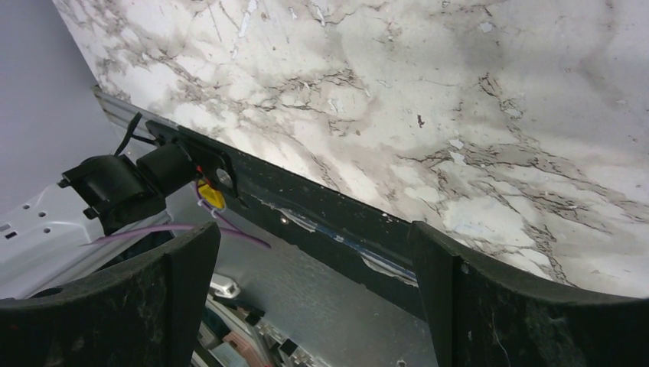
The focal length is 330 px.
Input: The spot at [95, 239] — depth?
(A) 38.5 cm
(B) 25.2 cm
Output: A
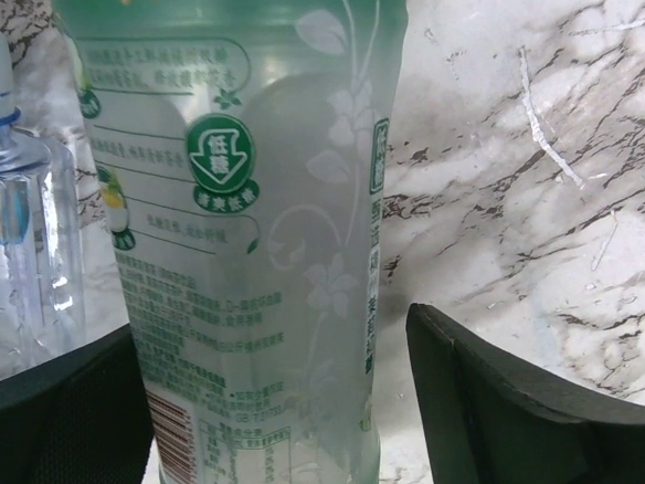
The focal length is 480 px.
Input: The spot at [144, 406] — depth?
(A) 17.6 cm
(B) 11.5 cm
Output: B
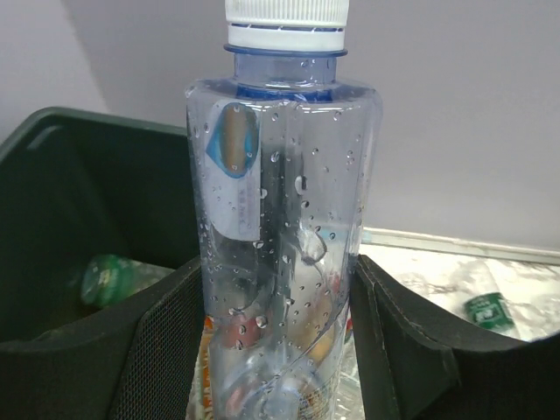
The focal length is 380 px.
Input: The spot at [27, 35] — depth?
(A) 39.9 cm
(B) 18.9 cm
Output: A
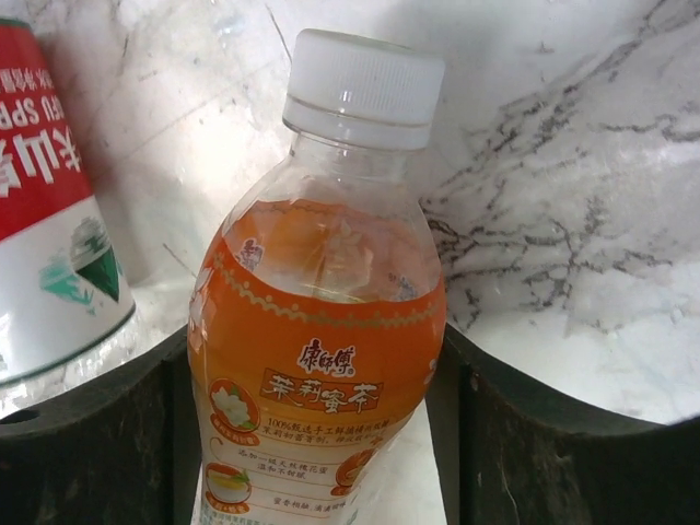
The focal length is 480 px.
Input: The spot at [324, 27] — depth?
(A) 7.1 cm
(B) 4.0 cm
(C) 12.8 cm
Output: C
